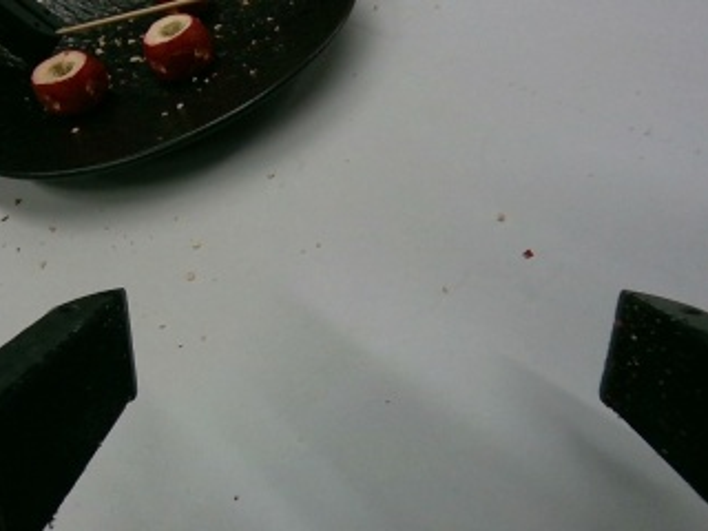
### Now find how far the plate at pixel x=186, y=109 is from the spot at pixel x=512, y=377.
~16.2 cm

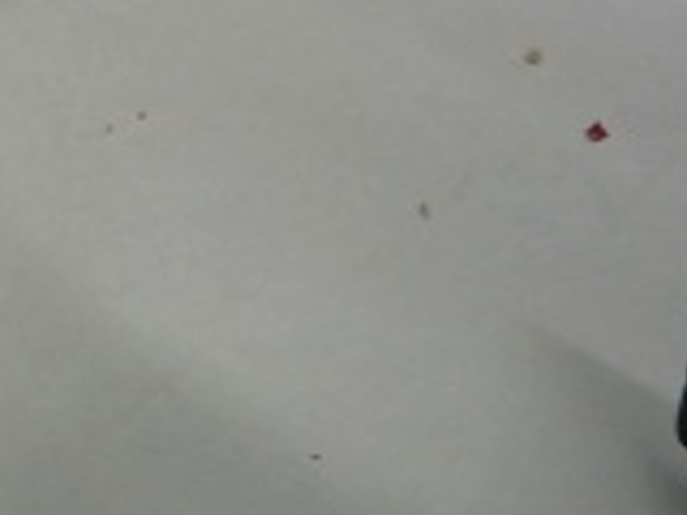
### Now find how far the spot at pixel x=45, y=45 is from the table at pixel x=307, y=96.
~4.5 cm

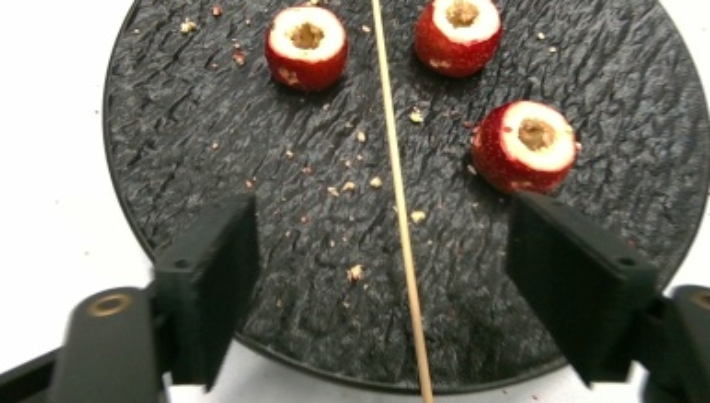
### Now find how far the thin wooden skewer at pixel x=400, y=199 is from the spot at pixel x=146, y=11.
~11.7 cm

